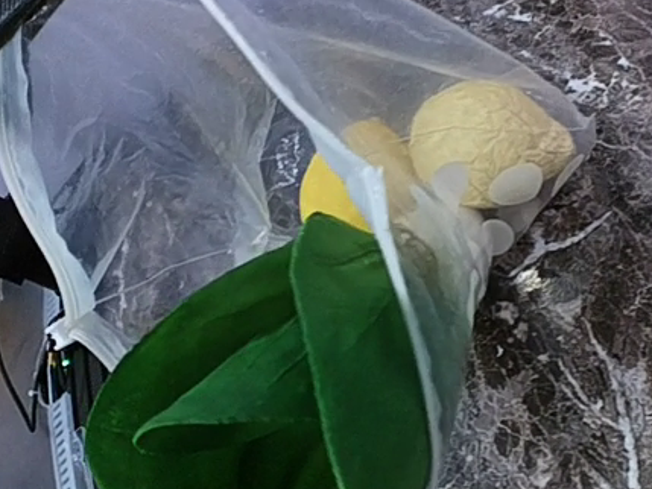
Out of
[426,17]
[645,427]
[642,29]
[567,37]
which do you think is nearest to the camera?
[645,427]

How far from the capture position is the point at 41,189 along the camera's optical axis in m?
0.142

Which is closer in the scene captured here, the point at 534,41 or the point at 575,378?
the point at 575,378

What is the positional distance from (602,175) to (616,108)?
0.164 ft

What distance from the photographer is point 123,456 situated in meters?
0.112

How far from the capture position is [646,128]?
0.880 feet

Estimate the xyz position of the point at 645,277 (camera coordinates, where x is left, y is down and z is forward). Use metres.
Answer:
(-0.167, 0.014, 0.238)

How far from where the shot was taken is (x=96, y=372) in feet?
1.558

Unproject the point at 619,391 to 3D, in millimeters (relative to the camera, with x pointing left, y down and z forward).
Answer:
(-146, 70, 223)

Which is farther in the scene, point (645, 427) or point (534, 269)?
point (534, 269)

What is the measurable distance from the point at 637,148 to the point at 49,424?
59.8 centimetres

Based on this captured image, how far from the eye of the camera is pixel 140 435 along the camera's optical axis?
0.354ft

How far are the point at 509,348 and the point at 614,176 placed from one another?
118mm

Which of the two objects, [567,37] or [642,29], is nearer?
[642,29]

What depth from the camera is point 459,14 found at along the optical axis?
39.6 centimetres

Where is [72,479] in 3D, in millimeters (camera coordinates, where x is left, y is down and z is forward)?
(254, 226, 436)

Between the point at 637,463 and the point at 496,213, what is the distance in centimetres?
14.8

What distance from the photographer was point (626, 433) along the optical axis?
0.212 metres

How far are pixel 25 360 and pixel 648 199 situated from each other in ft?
2.245

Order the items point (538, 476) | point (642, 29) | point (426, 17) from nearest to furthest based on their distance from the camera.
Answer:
point (538, 476) < point (642, 29) < point (426, 17)

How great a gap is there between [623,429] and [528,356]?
66 millimetres

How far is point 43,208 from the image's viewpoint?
0.144 meters

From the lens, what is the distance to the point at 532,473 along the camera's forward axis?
0.231 metres
